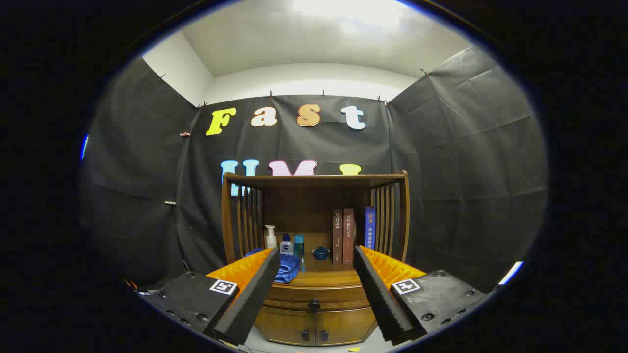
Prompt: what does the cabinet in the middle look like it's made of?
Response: brown wood

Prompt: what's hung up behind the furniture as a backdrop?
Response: dark fabric or plastic sheeting

Prompt: How far from the camera would you say the blue cloth @ column 288, row 267 is? A rough figure will do.
Response: Roughly 43 centimetres

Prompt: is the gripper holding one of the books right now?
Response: No, there's nothing between the gripper's fingers.

